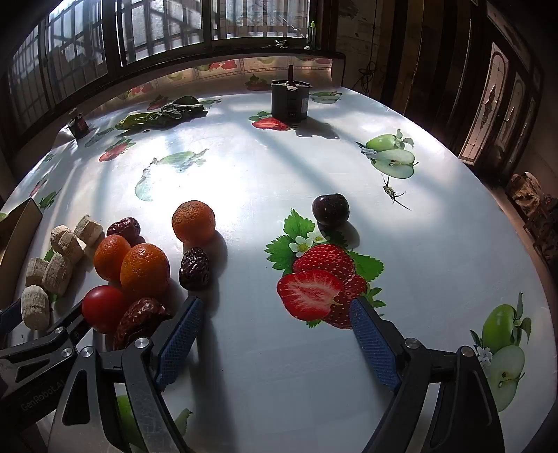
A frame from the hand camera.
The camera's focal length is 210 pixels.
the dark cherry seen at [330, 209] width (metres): 0.03
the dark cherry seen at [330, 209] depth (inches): 6
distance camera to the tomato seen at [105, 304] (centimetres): 9
